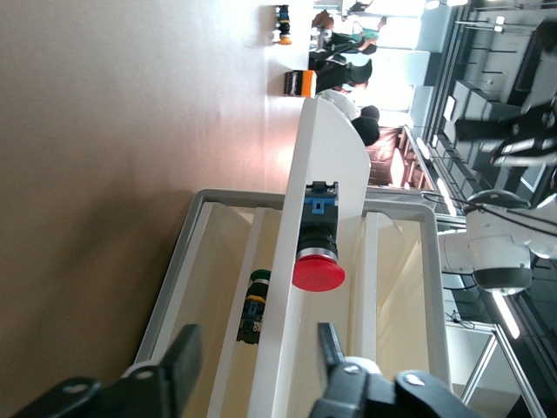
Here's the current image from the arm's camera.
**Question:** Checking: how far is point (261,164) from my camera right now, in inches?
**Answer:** Looks like 31.1 inches.

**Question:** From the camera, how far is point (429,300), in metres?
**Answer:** Looks like 0.337 metres.

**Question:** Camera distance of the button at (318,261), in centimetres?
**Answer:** It's 20.4 centimetres away.

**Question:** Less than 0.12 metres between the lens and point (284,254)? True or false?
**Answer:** False

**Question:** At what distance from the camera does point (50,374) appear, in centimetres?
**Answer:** 22.2 centimetres from the camera.

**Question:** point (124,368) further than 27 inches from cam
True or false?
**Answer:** False

